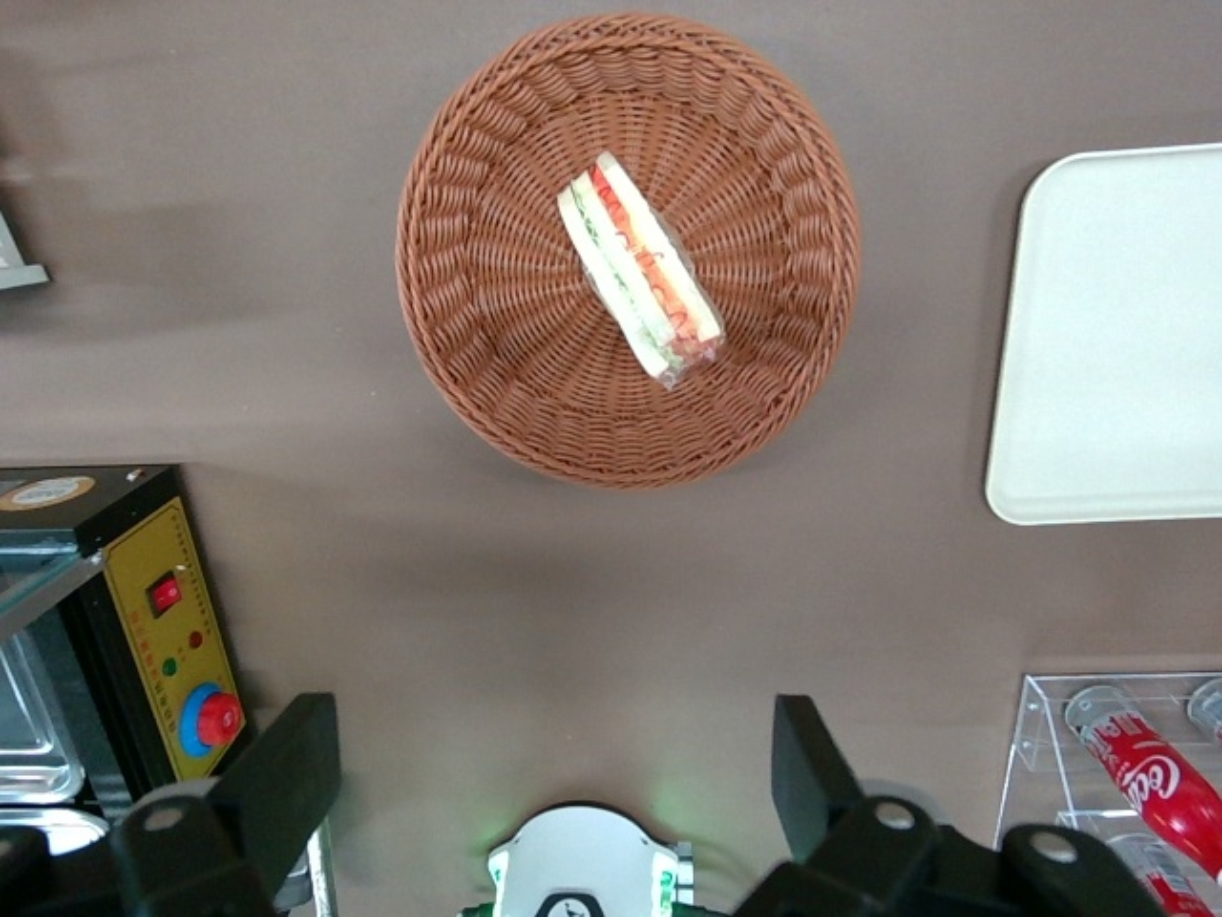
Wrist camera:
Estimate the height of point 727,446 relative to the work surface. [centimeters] 5.1 cm
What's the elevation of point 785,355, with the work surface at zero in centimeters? 3.4 cm
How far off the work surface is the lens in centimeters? 53.6 cm
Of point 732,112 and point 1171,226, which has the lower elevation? Point 1171,226
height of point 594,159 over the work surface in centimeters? 1.5 cm
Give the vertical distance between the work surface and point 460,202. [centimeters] 2.4 cm
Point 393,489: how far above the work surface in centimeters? 0.0 cm
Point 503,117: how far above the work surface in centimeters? 3.2 cm
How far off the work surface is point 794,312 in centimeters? 2.6 cm
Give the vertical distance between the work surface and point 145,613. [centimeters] 9.0 cm
